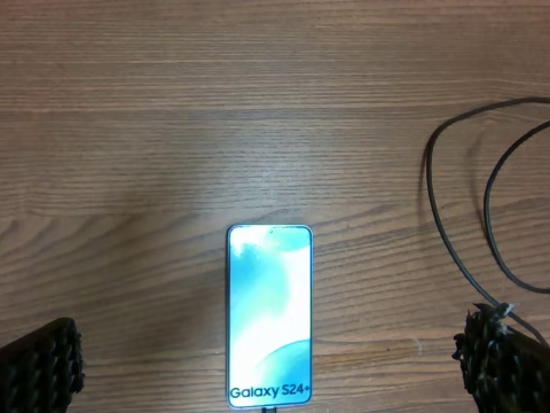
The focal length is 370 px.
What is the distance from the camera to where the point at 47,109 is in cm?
30.7

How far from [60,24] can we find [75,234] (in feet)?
0.592

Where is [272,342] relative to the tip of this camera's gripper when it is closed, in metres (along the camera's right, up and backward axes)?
(0.001, -0.085, -0.232)

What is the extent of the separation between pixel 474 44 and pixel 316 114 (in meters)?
0.188

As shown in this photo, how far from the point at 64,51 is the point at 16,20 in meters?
0.046

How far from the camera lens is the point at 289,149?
1.134 ft

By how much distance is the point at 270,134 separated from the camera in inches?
13.49

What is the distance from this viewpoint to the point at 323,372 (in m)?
0.343

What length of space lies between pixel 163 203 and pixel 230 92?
0.384ft

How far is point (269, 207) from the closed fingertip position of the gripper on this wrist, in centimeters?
24.7

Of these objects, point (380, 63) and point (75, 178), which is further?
point (380, 63)

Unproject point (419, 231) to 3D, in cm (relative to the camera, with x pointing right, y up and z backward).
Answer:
(14.1, -2.4, -36.7)

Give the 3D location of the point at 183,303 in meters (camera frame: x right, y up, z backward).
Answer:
(-0.079, -0.084, -0.321)

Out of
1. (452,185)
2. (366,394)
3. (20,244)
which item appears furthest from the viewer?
(452,185)

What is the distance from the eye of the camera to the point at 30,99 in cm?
30.4

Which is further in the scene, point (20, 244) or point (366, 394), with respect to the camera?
point (366, 394)

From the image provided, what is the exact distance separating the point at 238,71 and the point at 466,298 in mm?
311

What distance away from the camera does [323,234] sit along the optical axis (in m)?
0.348

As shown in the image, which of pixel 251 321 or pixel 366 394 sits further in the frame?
pixel 366 394

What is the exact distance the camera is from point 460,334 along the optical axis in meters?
0.370

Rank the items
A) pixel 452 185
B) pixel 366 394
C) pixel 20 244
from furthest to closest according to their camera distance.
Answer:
pixel 452 185, pixel 366 394, pixel 20 244

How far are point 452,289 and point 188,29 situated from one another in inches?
13.82

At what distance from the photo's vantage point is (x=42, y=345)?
7.2cm

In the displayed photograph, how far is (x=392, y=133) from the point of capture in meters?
0.365

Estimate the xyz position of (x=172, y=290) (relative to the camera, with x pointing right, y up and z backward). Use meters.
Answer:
(-0.089, -0.073, -0.320)

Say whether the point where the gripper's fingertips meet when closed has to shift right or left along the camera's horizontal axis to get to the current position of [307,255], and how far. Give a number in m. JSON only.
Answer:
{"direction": "right", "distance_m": 0.033}

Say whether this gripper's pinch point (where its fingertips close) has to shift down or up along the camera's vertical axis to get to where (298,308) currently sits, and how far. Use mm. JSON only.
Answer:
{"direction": "down", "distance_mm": 56}
